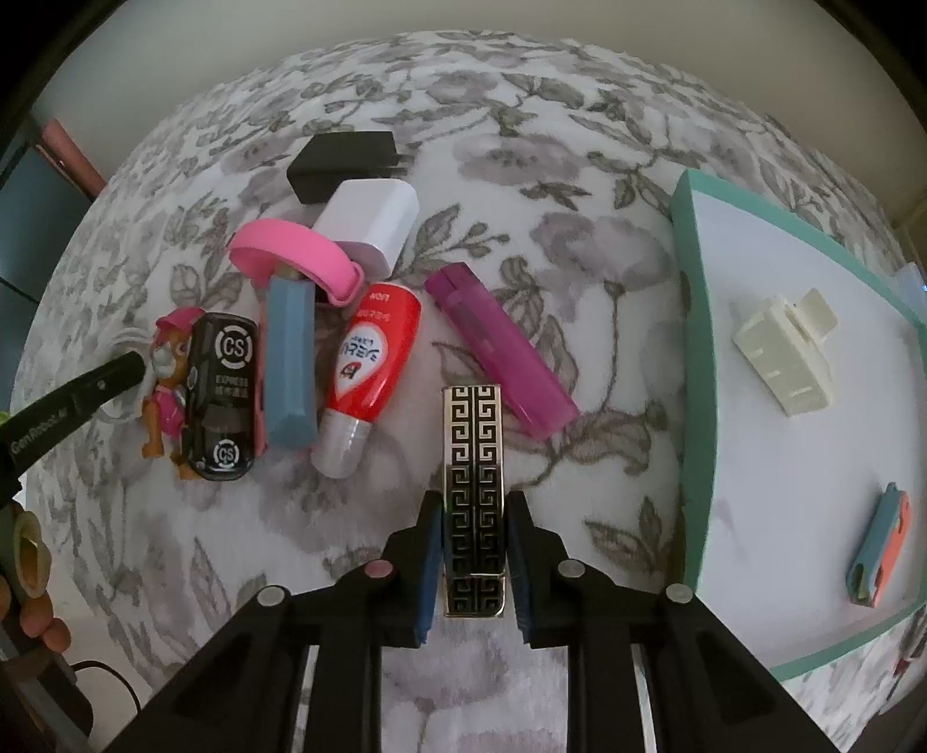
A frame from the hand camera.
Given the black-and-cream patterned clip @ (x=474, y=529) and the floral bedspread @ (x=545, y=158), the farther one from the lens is the floral bedspread.
